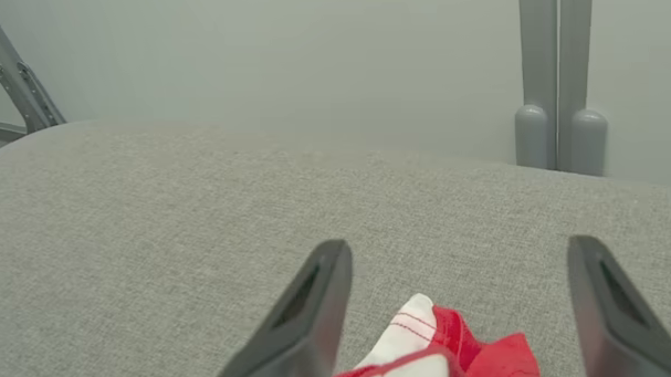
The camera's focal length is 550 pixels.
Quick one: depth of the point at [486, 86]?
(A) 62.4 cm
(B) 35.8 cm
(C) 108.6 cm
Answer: (A)
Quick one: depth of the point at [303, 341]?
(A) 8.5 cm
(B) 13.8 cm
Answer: (A)
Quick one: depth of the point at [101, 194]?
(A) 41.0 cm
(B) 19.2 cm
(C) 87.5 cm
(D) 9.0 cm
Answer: (A)
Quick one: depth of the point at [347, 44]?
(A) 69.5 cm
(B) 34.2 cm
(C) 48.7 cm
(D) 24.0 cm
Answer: (A)
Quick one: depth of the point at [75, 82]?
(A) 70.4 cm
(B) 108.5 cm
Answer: (B)
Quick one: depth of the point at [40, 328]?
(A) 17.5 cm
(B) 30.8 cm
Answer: (B)
